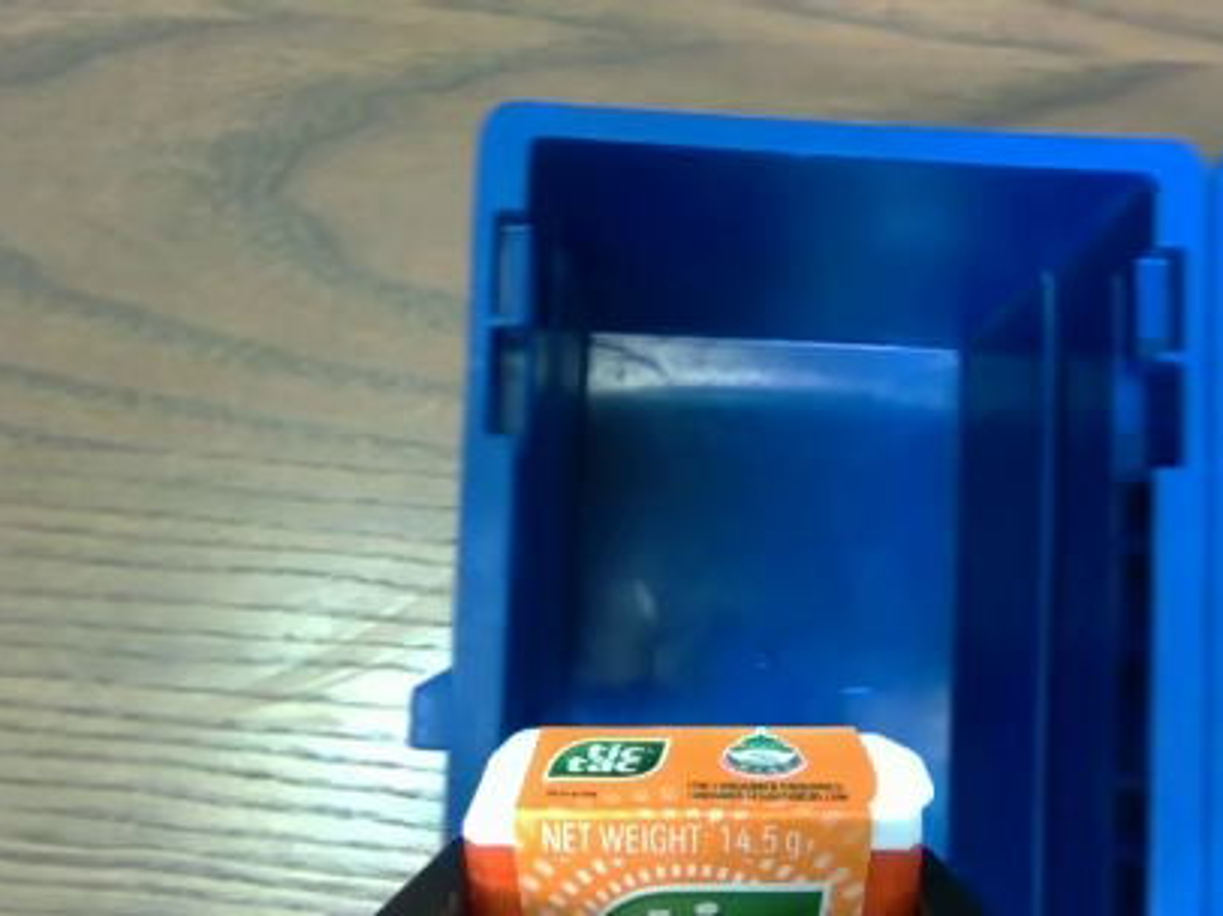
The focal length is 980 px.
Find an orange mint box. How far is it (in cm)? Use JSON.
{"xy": [688, 854], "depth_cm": 7.5}
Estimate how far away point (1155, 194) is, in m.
0.126
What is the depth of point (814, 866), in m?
0.075
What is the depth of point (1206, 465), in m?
0.124
